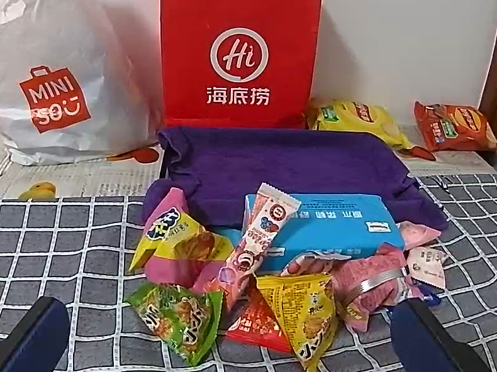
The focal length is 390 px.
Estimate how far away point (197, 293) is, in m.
0.358
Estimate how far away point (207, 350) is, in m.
0.301
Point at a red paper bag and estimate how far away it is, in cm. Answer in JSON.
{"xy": [239, 36], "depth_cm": 52.1}
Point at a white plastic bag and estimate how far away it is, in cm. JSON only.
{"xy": [50, 70], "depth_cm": 46.8}
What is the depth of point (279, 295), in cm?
30.1
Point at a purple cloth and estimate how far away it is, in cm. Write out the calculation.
Pixel: (214, 166)
Endpoints: (162, 176), (416, 181)
Apparent span = √((416 − 162)² + (181 − 176)²) = 254 px
Real span ≈ 34.8 cm
Depth = focal length × real span ÷ apparent span = 390 × 34.8 ÷ 254 = 53.4 cm
